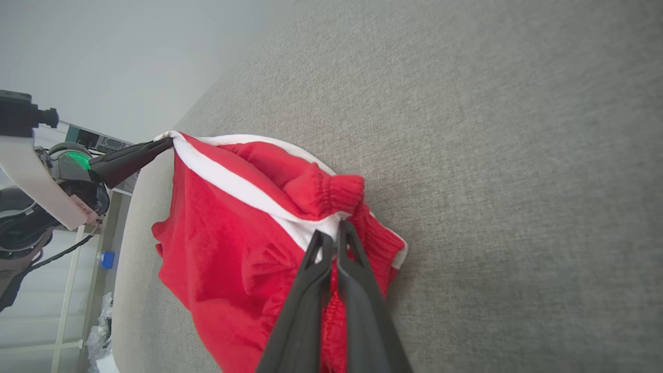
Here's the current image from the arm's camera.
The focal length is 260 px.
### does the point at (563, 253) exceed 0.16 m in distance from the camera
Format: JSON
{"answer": false}

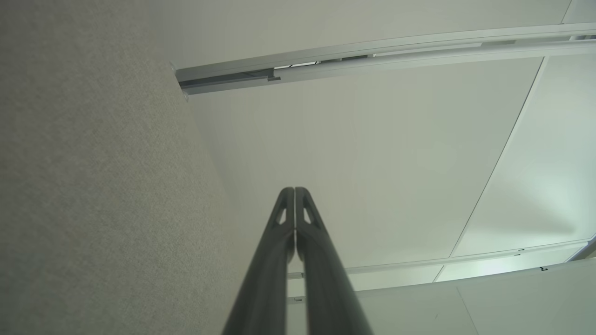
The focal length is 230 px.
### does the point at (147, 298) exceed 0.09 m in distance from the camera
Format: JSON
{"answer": true}

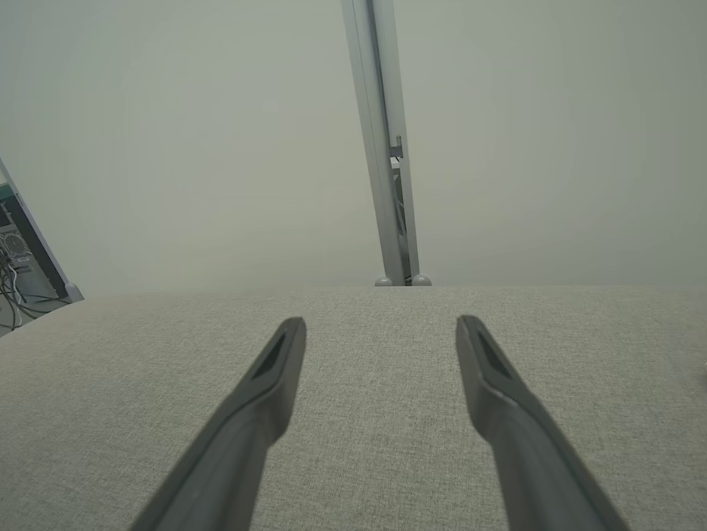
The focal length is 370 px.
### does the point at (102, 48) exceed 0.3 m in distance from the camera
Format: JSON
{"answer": true}

